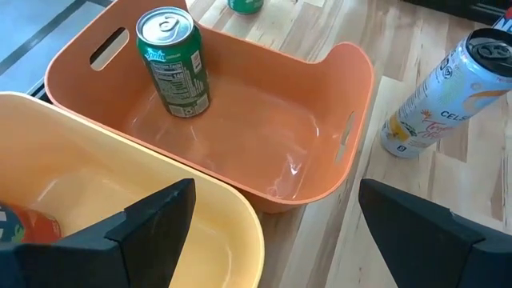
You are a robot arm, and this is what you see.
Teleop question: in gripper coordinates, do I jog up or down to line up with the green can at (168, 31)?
up
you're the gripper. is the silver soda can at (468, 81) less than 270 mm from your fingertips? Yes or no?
yes
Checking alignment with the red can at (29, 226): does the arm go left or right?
left
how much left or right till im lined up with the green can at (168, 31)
left: 97 mm
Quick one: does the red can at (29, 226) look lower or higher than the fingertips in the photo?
lower
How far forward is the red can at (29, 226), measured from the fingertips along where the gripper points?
87 mm
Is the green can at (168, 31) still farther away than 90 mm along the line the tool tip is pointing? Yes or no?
yes
